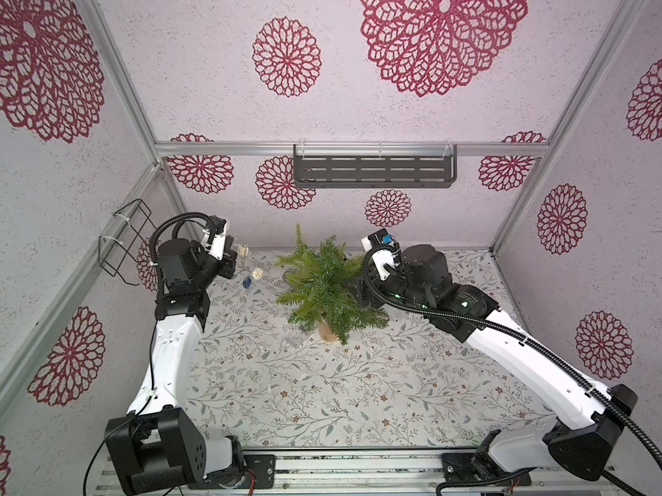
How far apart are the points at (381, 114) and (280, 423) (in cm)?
89.7
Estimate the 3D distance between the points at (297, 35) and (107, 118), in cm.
50.6
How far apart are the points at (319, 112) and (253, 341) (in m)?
0.705
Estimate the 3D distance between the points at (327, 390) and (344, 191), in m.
0.659
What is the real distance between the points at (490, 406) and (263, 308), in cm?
74.3
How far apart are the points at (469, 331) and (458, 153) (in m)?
0.644
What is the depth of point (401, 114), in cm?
88.6
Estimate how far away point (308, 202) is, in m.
1.116
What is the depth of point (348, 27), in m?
0.733
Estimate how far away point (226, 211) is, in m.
1.136
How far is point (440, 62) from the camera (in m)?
0.789
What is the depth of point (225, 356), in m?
0.952
